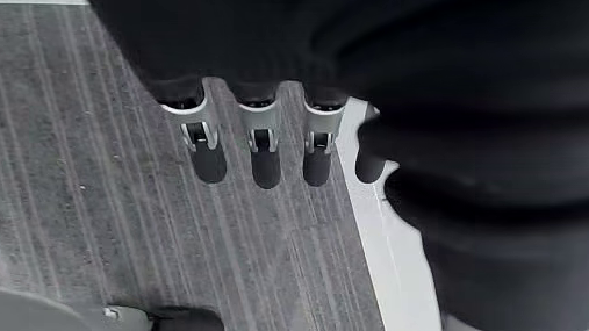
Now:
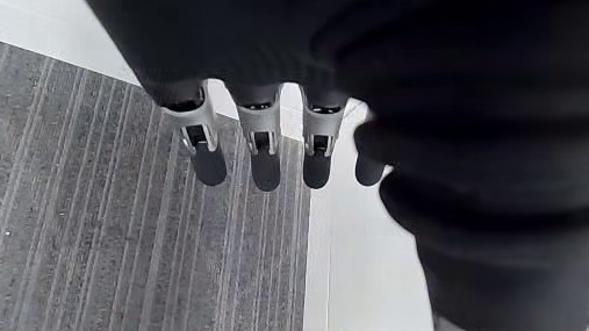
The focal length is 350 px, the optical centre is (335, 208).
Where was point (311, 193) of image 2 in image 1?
hidden
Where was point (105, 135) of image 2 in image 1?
[113, 69]
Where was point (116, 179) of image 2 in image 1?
[144, 109]
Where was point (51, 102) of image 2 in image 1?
[51, 52]
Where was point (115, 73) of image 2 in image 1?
hidden
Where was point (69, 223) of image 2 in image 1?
[126, 163]
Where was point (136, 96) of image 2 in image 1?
hidden
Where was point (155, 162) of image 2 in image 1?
hidden
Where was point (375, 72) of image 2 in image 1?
on the gripper
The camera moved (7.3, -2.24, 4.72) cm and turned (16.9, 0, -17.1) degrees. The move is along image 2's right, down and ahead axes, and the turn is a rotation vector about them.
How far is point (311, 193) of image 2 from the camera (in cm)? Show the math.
Match in image 1: hidden, so can't triangulate
Depth ≈ 70.9 cm
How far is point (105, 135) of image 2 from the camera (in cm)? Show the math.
Match in image 1: (113, 69)
Lens distortion: small
Corrected for the turn = (113, 69) rotated by (-16.9, 0, 17.1) degrees = (165, 125)
Shift in x = 165 − 105 = 60 px
Pixels from centre = 165 − 335 = -170 px
Depth = (focal length × move right − pixels from centre × move ahead) ÷ shift = (350 × 7.3 − (-170) × 4.72) ÷ 60 = (2555 − (-802.4)) ÷ 60 = 3357.4 ÷ 60 = 56.0 cm
